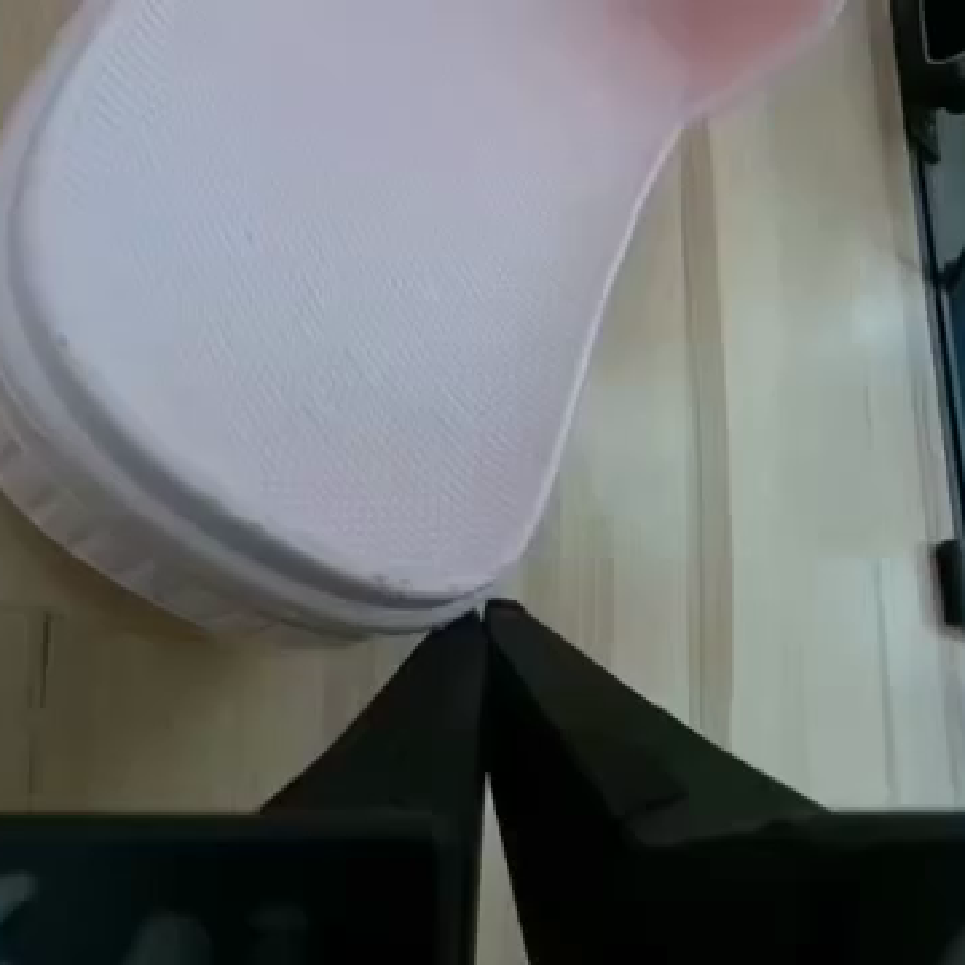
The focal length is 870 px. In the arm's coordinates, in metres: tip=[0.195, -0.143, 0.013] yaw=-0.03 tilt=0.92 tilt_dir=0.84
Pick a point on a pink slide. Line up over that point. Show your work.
Pink slide: at (314, 188)
Going straight down, the gripper lands at: (352, 660)
Error right in the picture ~ -0.029 m
Error up in the picture ~ 0.052 m
Picture right, in the arm's axes = (cos(yaw), sin(yaw)) = (cos(-0.03), sin(-0.03)) = (1.000, -0.030)
Picture up, in the arm's axes = (-sin(yaw), cos(yaw)) = (0.030, 1.000)
Move = error right * picture right + error up * picture up = -0.029 * (1.000, -0.030) + 0.052 * (0.030, 1.000) = (-0.027, 0.053) m
New position = tip + move = (0.195, -0.143) + (-0.027, 0.053) = (0.168, -0.090) m
Distance to move = sqrt((-0.027)**2 + 0.053**2) = 0.059 m
Lined up before the move (within 0.02 m)? 0.059 >= 0.02, so no
